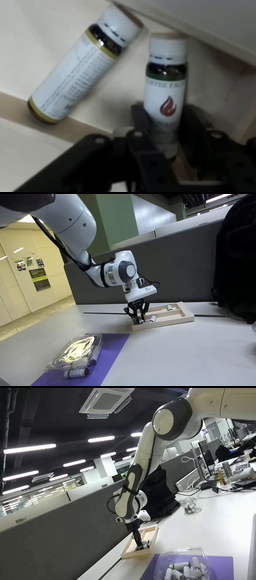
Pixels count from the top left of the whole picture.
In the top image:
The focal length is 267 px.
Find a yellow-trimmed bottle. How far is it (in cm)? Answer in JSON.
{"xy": [75, 78], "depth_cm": 14.8}
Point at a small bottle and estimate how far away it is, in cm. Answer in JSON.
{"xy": [165, 85], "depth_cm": 14.3}
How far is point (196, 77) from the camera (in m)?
0.168
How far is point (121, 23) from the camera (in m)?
0.138
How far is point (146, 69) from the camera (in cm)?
15.0
